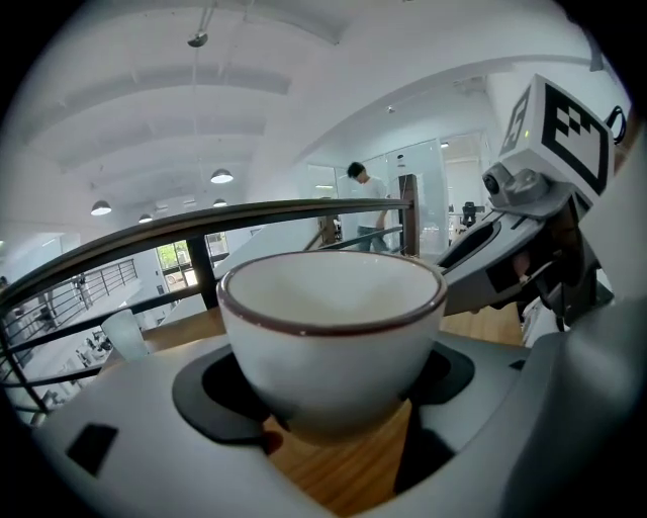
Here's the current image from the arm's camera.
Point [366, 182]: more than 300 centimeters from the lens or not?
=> no
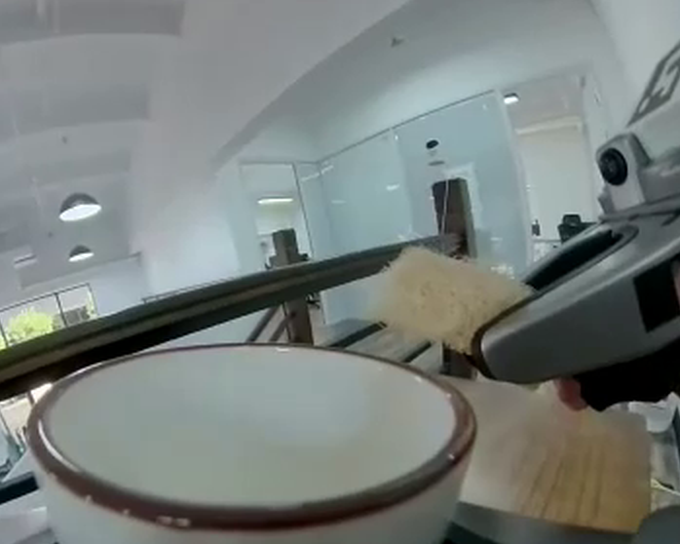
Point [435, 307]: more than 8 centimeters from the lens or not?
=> yes
